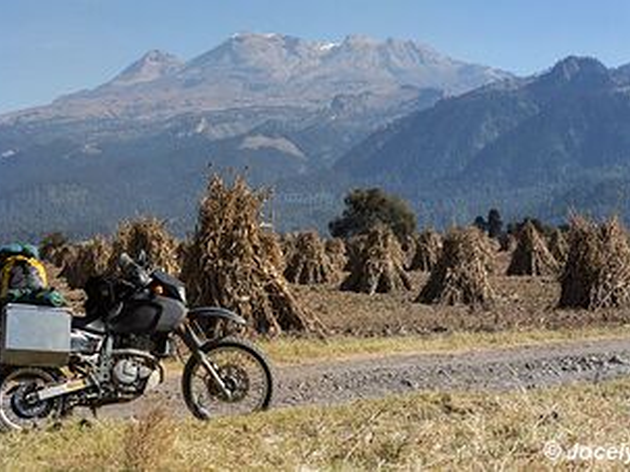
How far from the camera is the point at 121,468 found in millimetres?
5812

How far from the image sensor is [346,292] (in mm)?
28128

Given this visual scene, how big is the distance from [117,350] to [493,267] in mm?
29163

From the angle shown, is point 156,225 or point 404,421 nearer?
point 404,421

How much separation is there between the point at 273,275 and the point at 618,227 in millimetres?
8290

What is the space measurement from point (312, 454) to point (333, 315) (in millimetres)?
14713

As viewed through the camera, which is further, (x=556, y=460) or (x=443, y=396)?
(x=443, y=396)

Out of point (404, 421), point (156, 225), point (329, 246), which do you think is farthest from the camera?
point (329, 246)

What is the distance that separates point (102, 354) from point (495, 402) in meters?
3.02

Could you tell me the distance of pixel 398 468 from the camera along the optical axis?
19.4 feet

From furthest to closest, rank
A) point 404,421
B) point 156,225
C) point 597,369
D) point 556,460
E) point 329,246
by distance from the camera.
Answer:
point 329,246
point 156,225
point 597,369
point 404,421
point 556,460

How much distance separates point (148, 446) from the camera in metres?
5.82

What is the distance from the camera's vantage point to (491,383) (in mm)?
10581

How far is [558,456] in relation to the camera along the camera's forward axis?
19.2 feet

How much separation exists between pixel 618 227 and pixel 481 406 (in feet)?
47.5

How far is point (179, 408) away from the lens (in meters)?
9.27

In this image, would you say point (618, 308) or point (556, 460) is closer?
point (556, 460)

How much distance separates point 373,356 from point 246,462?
23.9 ft

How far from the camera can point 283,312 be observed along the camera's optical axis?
54.5ft

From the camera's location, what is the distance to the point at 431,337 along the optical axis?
15.6 m

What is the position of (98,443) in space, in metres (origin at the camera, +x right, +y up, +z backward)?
(-1.35, -1.30, -6.57)

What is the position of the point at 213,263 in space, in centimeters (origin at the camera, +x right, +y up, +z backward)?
(-156, -42, -1613)

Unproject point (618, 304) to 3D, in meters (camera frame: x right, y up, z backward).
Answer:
(5.84, -1.32, -19.99)
